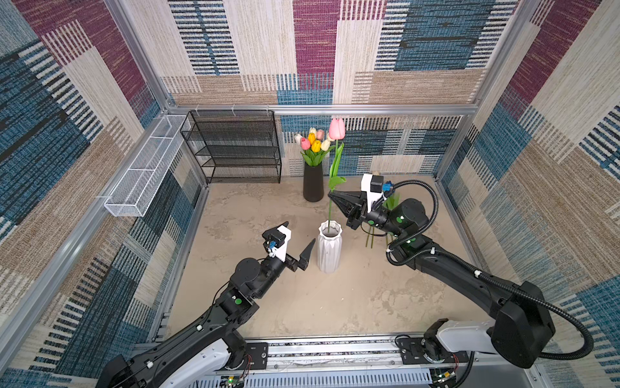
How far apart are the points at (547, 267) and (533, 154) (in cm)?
33.2
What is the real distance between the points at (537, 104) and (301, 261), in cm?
82.7
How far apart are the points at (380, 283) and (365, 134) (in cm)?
63.8
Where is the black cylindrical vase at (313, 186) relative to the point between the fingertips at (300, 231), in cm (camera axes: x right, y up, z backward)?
3.7, 15.2, -42.1
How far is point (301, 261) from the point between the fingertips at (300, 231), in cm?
9.5
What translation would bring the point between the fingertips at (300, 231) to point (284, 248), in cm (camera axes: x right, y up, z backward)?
-3.3, -2.9, 10.6
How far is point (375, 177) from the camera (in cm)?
56.2
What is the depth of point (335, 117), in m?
1.03
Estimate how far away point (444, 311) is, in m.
0.83
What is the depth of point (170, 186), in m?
0.98
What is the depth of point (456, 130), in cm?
108.8
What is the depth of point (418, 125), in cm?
107.5
